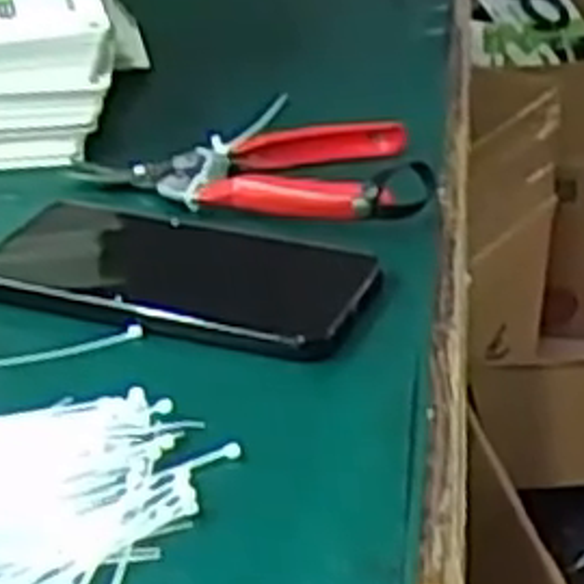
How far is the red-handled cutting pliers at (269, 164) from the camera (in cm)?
62.4
